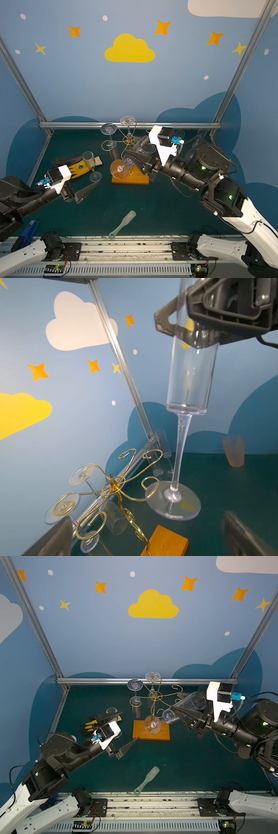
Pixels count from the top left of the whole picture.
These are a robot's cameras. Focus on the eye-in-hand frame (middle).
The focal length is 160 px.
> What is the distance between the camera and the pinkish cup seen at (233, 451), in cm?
65.2 centimeters
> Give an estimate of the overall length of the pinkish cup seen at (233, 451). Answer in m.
0.131 meters
